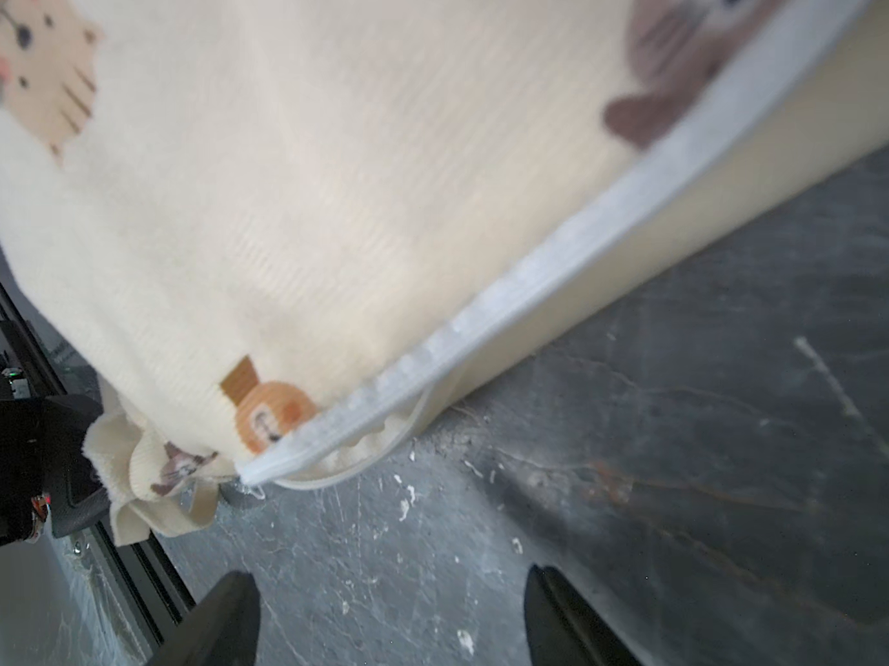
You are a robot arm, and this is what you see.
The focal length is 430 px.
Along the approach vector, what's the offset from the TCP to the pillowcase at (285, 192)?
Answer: 0.019 m
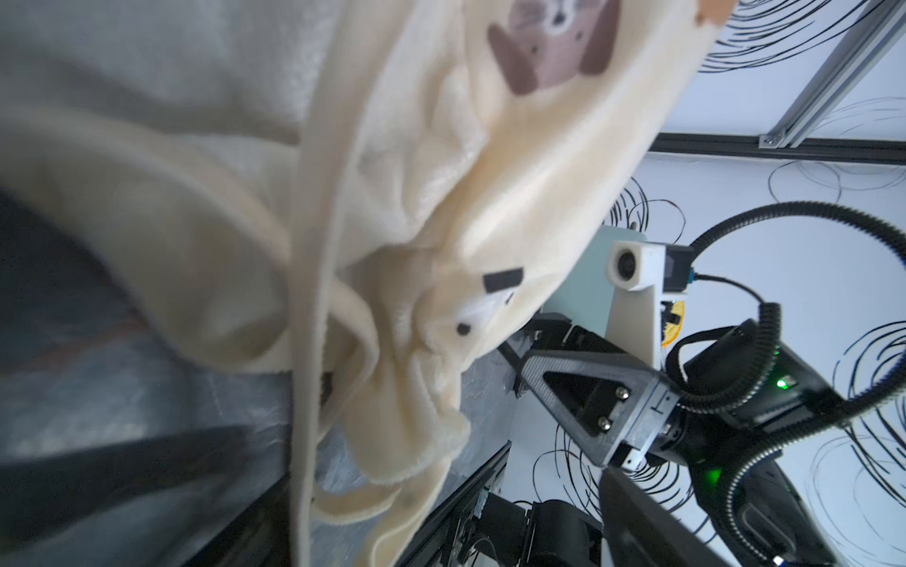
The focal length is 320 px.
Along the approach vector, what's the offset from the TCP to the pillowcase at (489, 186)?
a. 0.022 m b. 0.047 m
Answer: a
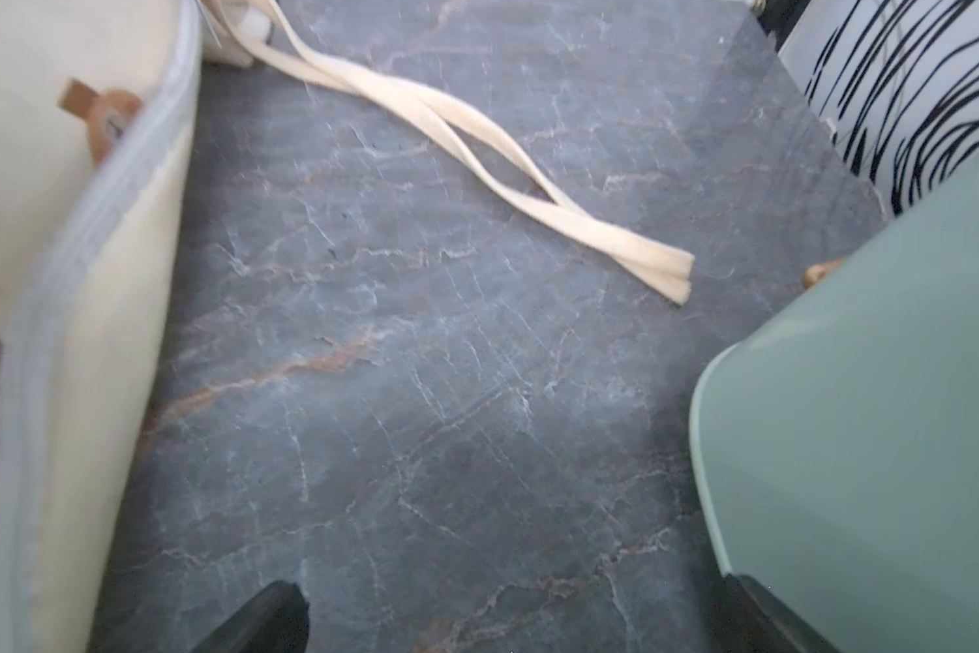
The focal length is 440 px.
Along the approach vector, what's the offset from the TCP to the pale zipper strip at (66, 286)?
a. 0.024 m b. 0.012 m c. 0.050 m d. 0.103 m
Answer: c
